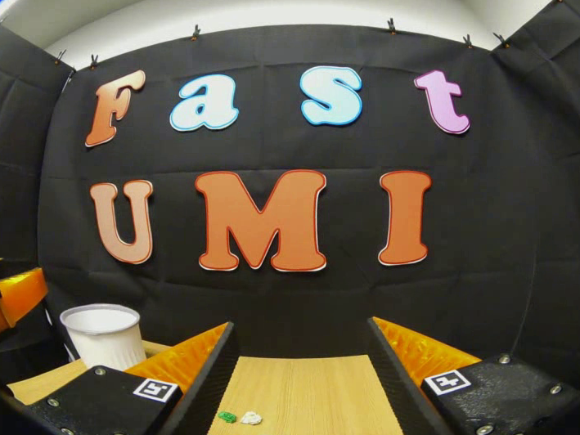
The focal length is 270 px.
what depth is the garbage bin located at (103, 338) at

Somewhere near 380mm.

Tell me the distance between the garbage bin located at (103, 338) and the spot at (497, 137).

Best guess: 1335mm.

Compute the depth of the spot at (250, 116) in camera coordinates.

Somewhere near 724mm.

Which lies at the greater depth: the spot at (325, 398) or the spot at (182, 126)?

The spot at (182, 126) is further away.

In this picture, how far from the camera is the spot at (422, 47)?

Looks like 716mm.

